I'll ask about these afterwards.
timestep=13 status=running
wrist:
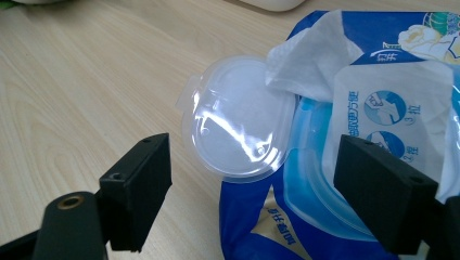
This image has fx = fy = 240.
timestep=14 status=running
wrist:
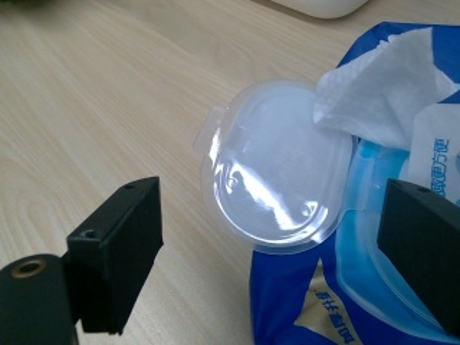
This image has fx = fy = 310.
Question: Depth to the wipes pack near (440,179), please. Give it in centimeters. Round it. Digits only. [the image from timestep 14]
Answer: 10

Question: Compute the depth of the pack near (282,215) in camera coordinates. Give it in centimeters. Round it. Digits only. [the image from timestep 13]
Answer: 11

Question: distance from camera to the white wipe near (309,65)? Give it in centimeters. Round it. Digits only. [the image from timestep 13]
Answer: 13

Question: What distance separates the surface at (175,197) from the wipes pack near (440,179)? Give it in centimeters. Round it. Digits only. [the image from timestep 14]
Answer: 13

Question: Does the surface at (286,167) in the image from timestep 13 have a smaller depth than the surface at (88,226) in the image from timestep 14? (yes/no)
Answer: No.

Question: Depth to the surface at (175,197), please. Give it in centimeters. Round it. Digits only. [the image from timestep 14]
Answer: 18

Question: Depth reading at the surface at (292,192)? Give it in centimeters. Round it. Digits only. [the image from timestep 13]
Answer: 12

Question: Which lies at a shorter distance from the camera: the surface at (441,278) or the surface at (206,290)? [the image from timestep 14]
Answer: surface at (441,278)

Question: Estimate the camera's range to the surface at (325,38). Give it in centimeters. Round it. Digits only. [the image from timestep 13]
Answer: 11

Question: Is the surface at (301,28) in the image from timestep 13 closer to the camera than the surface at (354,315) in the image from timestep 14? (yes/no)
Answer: No.

